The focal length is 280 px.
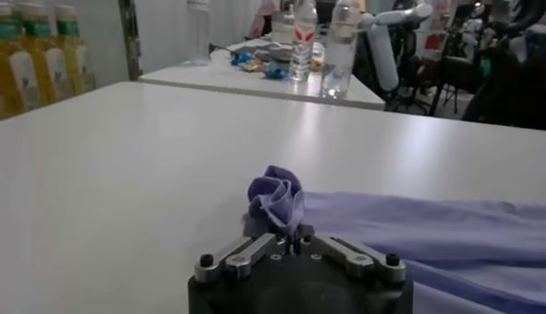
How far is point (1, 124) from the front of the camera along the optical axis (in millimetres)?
348

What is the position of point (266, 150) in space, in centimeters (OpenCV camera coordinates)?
(-0.9, -1.4, 35.9)

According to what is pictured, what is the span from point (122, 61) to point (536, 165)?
94.2 centimetres

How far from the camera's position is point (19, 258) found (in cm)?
18.1

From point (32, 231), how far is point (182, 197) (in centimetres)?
10.8

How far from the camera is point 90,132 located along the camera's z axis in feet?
1.171

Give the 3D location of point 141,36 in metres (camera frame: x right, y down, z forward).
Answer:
(-0.910, -0.862, 1.923)

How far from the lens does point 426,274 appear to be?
22.5cm

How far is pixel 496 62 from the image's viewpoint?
3.696 ft

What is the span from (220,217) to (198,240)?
0.101ft

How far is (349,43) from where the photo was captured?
0.622 m

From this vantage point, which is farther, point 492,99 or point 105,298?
point 492,99

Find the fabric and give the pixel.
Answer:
(277, 199)

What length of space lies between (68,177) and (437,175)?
0.400m

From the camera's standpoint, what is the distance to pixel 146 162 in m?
0.305

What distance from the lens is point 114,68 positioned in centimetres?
77.3

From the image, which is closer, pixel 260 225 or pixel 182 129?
pixel 260 225

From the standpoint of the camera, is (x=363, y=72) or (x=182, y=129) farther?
(x=363, y=72)
